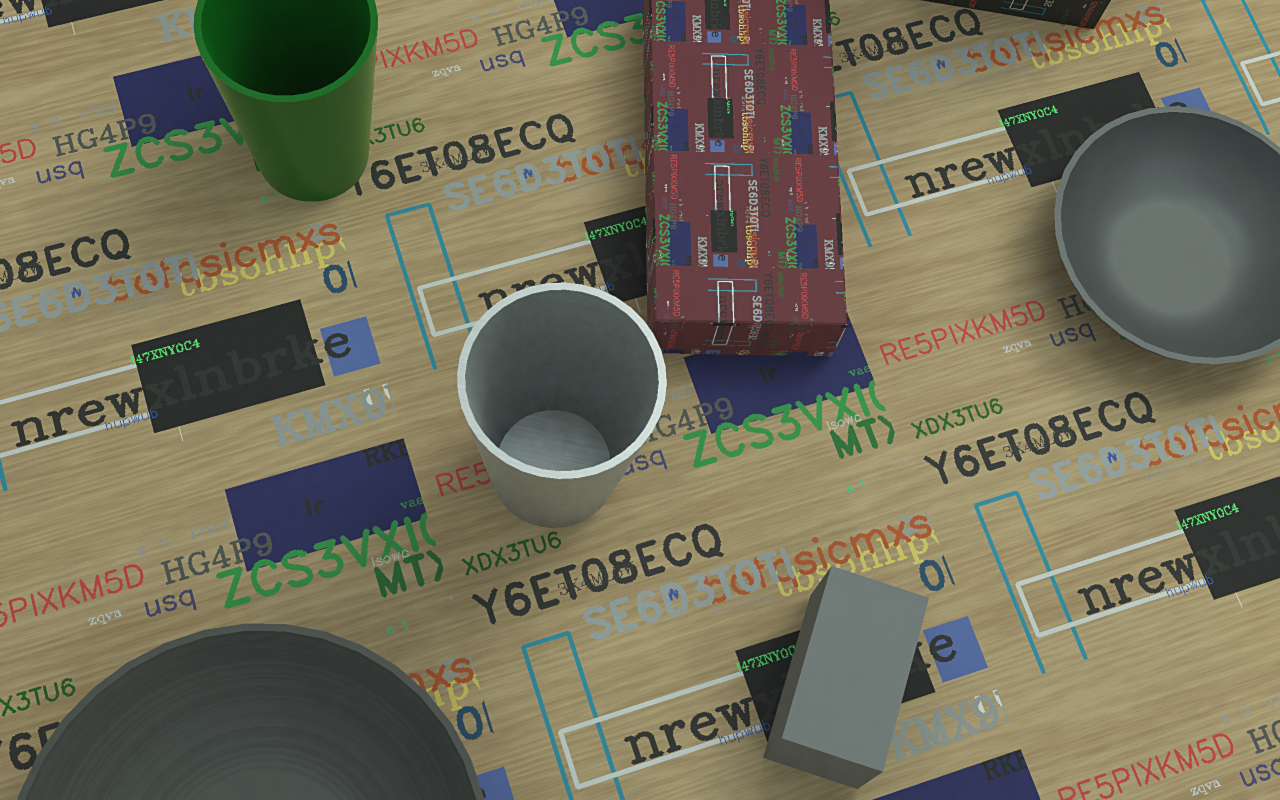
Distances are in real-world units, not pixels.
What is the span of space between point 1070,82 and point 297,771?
49.3cm

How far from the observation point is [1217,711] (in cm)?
77.9

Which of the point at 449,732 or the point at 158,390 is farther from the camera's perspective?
the point at 158,390

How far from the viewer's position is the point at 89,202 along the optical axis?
819 mm

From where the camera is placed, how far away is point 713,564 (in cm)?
78.3

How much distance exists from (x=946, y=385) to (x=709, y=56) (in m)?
0.187

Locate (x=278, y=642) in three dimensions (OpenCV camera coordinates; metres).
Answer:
(-0.146, 0.098, 0.718)

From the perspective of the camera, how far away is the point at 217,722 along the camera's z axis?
2.402 feet

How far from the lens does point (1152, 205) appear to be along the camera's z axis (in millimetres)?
856

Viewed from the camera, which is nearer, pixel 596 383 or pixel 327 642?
pixel 327 642

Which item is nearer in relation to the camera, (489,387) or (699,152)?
(489,387)

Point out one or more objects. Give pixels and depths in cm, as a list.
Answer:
- box (742, 178): 80.4 cm
- bowl (1176, 233): 85.2 cm

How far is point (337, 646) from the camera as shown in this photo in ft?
2.342

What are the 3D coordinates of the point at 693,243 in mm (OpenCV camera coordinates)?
(24, -70, 791)

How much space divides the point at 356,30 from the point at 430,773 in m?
0.317

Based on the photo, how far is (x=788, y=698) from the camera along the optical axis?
73.2 cm

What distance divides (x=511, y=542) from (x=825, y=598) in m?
0.143

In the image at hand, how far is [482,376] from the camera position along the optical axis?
2.363 feet
